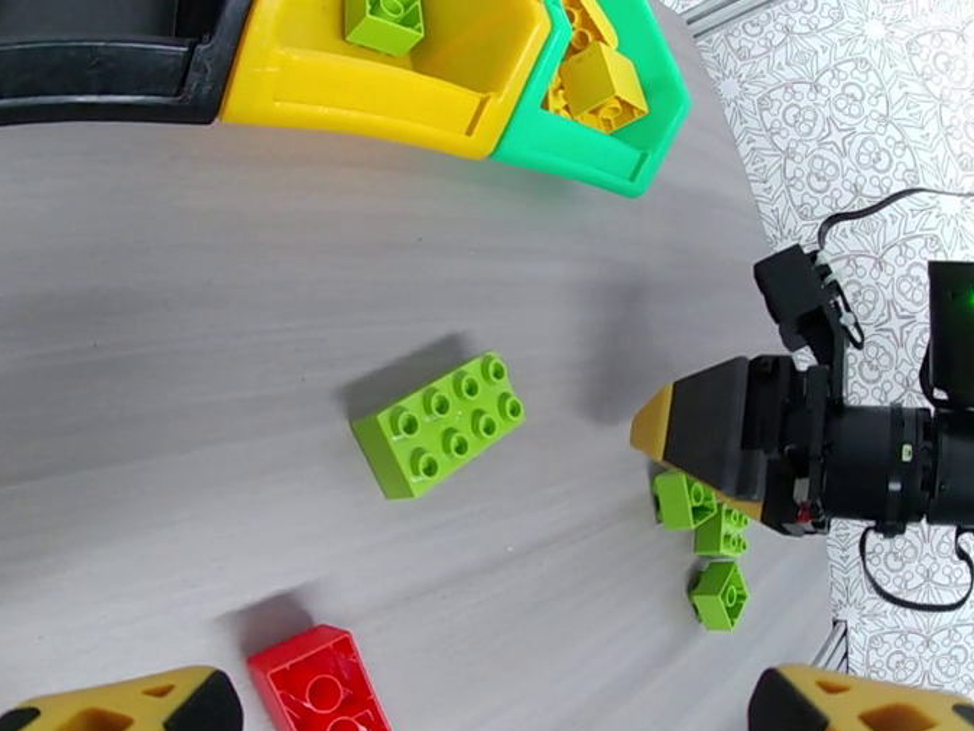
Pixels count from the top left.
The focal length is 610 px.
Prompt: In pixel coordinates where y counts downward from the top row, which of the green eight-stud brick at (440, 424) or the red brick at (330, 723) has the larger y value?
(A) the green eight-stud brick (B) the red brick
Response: B

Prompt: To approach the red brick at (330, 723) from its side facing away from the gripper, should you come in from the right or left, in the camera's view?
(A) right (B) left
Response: B

